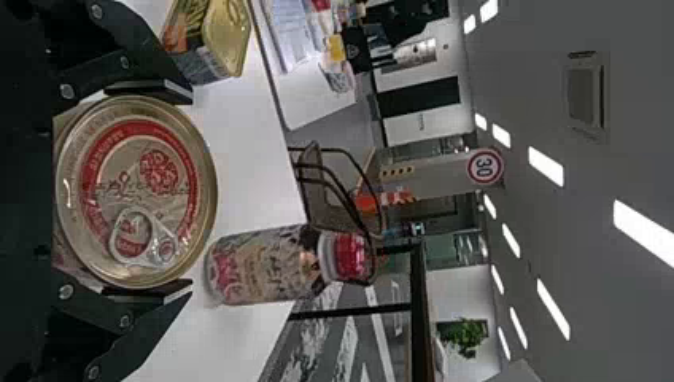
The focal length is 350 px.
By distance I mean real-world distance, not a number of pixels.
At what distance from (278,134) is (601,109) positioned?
3444mm

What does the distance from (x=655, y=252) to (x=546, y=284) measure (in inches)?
91.75

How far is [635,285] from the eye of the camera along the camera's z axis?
9.472ft

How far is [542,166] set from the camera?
428.9 cm

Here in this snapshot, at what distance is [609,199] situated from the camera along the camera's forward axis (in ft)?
10.038

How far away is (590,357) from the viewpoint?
379.3 centimetres

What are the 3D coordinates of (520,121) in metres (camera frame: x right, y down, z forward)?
(2.518, -0.955, 4.832)

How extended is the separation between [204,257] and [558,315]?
5246 millimetres

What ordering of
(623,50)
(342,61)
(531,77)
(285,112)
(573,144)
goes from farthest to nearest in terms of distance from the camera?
1. (531,77)
2. (573,144)
3. (623,50)
4. (342,61)
5. (285,112)

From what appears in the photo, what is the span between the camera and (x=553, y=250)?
4343mm

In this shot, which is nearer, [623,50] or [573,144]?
[623,50]

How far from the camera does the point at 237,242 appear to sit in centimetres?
29.7

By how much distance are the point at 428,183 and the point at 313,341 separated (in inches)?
152.49

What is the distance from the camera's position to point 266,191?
442 mm

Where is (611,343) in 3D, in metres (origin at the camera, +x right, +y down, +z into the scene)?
(2.641, 1.503, 3.352)

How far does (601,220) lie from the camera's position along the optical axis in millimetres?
3221

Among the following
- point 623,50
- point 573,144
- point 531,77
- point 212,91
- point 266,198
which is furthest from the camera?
point 531,77

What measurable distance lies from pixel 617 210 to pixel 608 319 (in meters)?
1.198

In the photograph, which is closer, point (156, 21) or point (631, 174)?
point (156, 21)

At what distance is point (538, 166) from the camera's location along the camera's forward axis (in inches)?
174.20

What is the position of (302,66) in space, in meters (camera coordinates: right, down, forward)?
(-0.118, -0.377, 1.051)

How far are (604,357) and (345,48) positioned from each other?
13.308 feet

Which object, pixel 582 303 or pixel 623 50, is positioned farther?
pixel 582 303
